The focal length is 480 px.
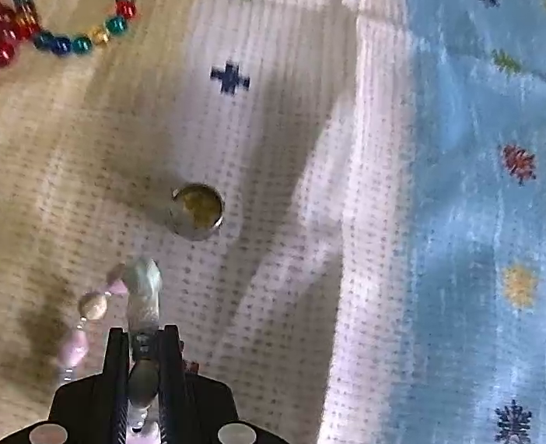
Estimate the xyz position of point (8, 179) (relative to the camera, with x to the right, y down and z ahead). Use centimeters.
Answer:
(-10.1, -1.7, 16.4)

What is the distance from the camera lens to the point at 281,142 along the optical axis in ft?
0.615

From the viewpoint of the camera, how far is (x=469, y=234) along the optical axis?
19.2 cm

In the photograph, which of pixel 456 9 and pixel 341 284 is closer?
pixel 341 284

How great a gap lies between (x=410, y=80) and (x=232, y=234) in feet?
0.375

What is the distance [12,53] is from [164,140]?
0.282ft

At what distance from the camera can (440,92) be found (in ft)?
0.701

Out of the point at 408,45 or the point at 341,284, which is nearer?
the point at 341,284

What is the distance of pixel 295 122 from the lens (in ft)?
0.628

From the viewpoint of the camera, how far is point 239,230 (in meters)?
0.172

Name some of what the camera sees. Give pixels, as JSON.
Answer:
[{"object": "small metal ring", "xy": [197, 210]}, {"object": "pale clear-and-pink bead bracelet", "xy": [145, 294]}]

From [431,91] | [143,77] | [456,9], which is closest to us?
[143,77]

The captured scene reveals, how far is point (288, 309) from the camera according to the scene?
16.4 cm

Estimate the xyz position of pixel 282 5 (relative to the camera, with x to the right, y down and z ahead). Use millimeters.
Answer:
(9, -103, 214)

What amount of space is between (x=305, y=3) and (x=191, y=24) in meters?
0.058

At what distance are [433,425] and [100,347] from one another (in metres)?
0.123

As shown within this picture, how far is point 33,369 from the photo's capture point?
141 millimetres

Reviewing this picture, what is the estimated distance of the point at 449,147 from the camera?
204 mm
